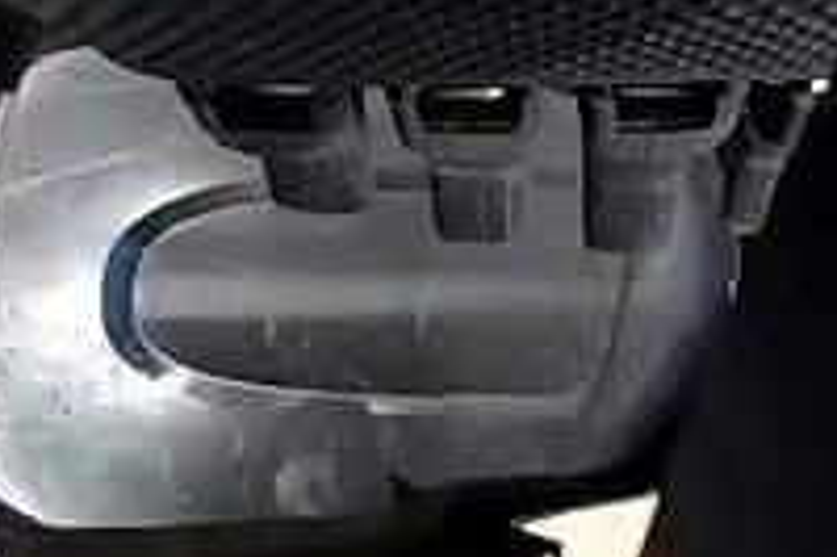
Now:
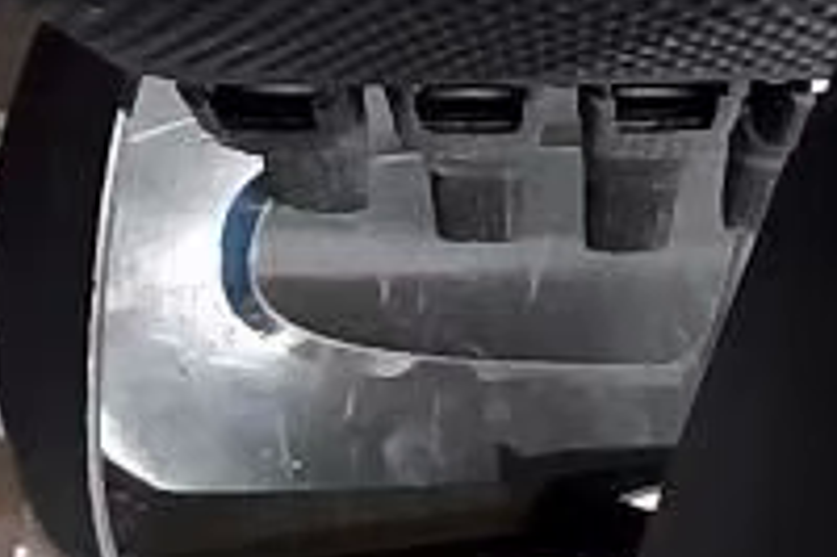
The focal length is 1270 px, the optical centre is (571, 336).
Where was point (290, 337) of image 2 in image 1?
[176, 376]
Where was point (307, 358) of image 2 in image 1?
[194, 395]
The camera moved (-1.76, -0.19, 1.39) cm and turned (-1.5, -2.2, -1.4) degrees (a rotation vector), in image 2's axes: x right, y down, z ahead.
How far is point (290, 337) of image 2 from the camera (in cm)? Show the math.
Match in image 1: (176, 376)
Lens distortion: small
Without the rotation = (176, 376) rotated by (1.5, 2.2, 1.4) degrees = (229, 334)
Disparity in x = 229 - 290 = -61 px
Pixels from centre = 229 - 571 = -342 px
Depth = (focal length × move right - pixels from centre × move ahead) / disparity = (1270 × (-1.76) - (-342) × 1.39) / (-61) = (-2235.2 - (-475.38)) / (-61) = -1759.82 / (-61) = 28.8 cm
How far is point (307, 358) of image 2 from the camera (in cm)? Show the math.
Match in image 1: (194, 395)
Lens distortion: small
Without the rotation = (194, 395) rotated by (1.5, 2.2, 1.4) degrees = (246, 353)
Disparity in x = 246 - 307 = -61 px
Pixels from centre = 246 - 571 = -325 px
Depth = (focal length × move right - pixels from centre × move ahead) / disparity = (1270 × (-1.76) - (-325) × 1.39) / (-61) = (-2235.2 - (-451.75)) / (-61) = -1783.45 / (-61) = 29.2 cm
